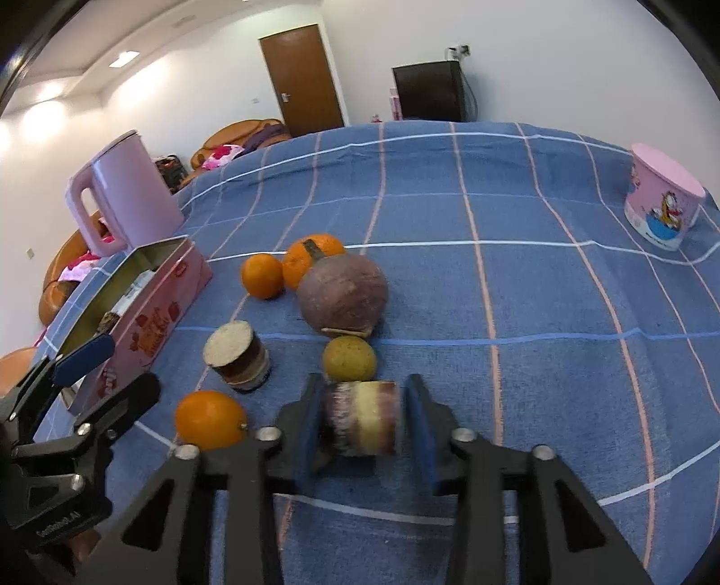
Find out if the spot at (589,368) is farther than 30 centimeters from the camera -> no
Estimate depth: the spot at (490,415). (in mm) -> 112
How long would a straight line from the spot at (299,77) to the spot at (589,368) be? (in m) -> 4.515
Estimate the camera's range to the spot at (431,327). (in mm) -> 154
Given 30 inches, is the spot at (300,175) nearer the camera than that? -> yes
